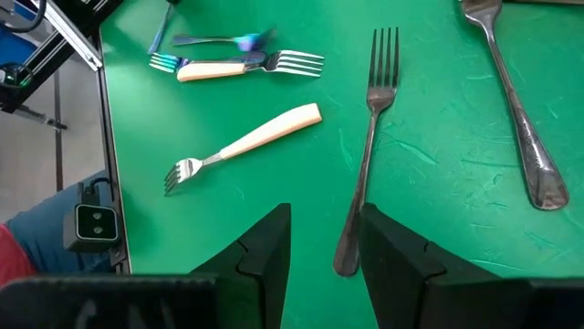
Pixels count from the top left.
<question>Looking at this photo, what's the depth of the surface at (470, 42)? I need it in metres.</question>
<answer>It's about 0.241 m away.</answer>
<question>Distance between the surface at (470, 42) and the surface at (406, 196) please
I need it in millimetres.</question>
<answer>The distance is about 139 mm.</answer>
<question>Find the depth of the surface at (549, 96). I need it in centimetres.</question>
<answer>Depth: 20.6 cm.</answer>
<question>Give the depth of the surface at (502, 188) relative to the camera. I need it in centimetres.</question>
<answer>That's 20.2 cm.</answer>
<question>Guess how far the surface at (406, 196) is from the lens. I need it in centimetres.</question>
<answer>Around 22.8 cm.</answer>
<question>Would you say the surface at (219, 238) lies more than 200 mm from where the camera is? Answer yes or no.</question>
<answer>Yes</answer>
